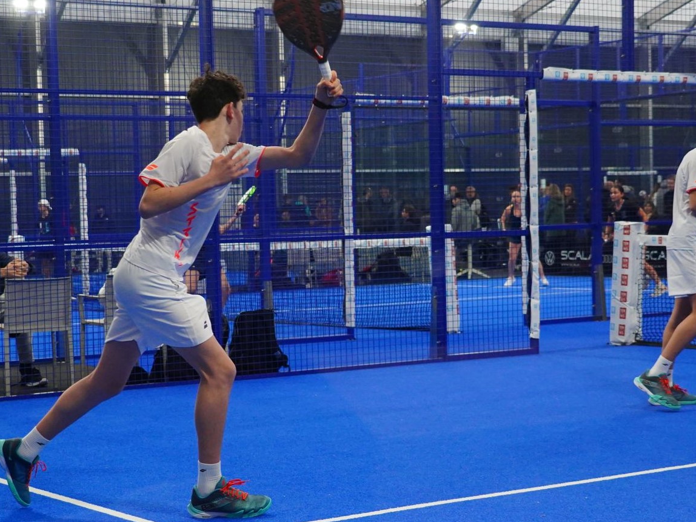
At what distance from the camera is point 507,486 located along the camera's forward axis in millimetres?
4747

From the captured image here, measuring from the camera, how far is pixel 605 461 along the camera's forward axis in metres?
5.16

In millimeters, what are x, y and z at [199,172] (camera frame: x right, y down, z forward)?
(-602, -359, 4209)

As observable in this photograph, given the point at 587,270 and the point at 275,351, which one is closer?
the point at 275,351

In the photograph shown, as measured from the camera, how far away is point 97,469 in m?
5.31

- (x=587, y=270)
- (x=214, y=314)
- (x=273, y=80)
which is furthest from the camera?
(x=587, y=270)

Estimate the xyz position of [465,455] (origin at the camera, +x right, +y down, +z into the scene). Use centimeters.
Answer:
(62, 103, 541)

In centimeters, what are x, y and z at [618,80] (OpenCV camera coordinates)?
(247, -165, 922)

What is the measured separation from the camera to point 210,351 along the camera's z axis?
4.35 m

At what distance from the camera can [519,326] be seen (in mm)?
11425

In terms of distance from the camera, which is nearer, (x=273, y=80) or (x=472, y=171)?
(x=273, y=80)

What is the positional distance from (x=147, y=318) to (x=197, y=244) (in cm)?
39

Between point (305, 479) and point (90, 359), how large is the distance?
4.68 m

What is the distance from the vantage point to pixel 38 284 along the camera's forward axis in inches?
299

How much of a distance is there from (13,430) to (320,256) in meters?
5.71

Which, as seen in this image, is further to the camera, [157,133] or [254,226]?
[157,133]

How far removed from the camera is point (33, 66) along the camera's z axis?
45.3 feet

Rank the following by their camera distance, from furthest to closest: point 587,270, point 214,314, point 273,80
point 587,270
point 273,80
point 214,314

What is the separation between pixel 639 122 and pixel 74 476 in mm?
8257

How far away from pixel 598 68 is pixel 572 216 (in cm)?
540

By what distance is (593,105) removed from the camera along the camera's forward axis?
11178 mm

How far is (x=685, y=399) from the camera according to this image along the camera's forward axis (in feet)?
21.6

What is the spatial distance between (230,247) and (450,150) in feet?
18.2
